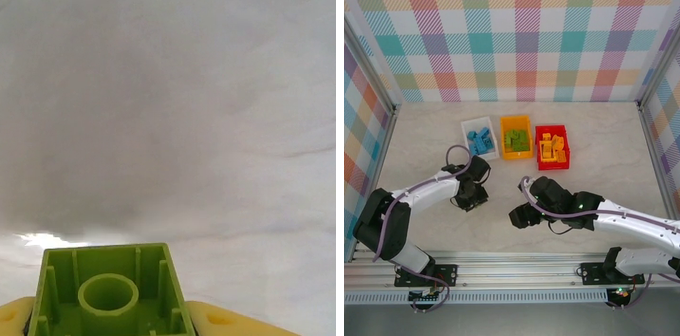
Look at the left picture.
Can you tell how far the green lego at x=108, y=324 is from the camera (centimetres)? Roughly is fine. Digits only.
8

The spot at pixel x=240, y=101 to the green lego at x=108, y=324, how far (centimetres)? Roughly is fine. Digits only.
7

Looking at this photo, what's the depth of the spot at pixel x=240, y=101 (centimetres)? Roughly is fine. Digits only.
11

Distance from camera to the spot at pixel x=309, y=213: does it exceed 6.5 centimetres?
yes

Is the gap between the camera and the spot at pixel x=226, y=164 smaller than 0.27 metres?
yes

